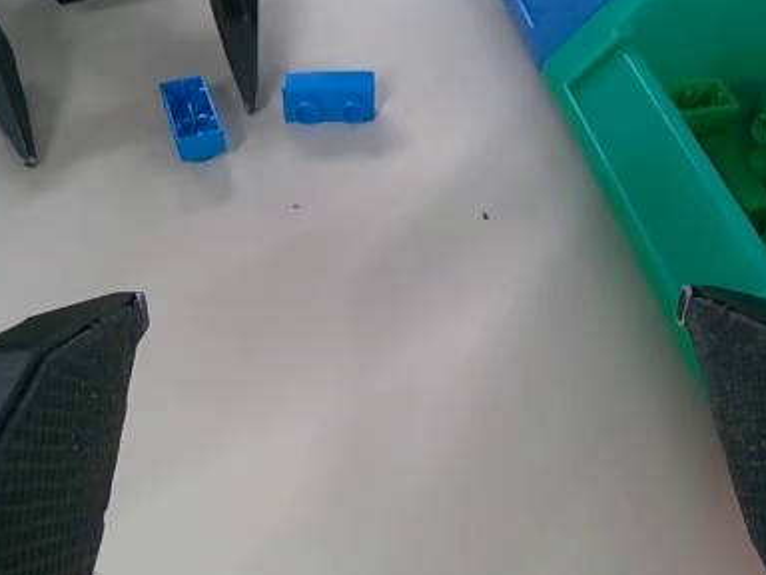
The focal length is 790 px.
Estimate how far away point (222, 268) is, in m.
0.234
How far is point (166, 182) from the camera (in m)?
0.255
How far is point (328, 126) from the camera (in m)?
0.273
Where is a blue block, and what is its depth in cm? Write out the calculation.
Pixel: (188, 102)
Edge pixels: (170, 126), (216, 112)
Size in pixels = √((216 - 170)² + (126 - 112)²) = 48 px
Physical size ≈ 1.5 cm
Distance from the camera = focal length × physical size / size in pixels = 790 × 1.5 / 48 = 24.7 cm
